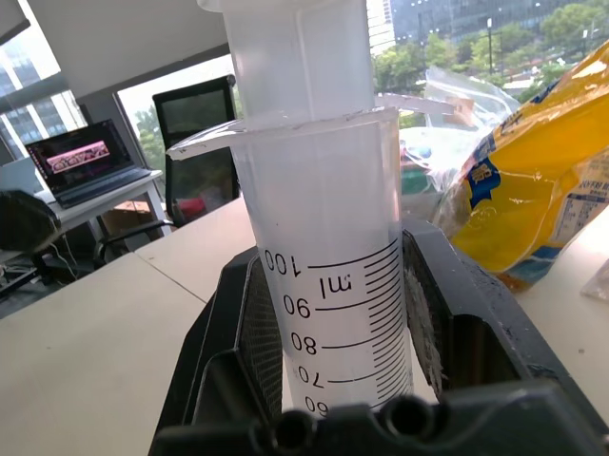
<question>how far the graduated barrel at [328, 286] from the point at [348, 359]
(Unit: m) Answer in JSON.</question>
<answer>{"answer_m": 0.020}</answer>
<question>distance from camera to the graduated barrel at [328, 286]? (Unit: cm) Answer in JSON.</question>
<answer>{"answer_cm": 7.7}</answer>
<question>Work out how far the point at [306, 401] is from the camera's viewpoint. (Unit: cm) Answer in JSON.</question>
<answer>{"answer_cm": 9.3}</answer>
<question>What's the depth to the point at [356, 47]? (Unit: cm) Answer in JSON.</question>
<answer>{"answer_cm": 6.8}</answer>
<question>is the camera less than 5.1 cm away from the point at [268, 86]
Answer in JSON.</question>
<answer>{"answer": false}</answer>
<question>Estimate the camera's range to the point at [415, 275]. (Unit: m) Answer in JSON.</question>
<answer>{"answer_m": 0.078}</answer>
